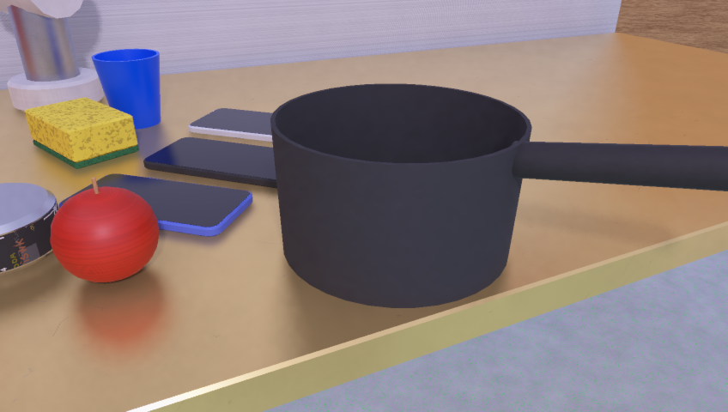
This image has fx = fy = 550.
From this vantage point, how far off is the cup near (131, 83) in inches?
23.3
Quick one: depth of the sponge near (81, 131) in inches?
20.1
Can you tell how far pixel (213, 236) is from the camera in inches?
16.0
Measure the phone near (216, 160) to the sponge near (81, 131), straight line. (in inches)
5.0
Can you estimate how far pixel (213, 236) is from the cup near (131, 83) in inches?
11.0
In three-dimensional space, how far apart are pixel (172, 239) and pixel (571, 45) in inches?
37.6
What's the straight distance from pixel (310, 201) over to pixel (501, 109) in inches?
6.4
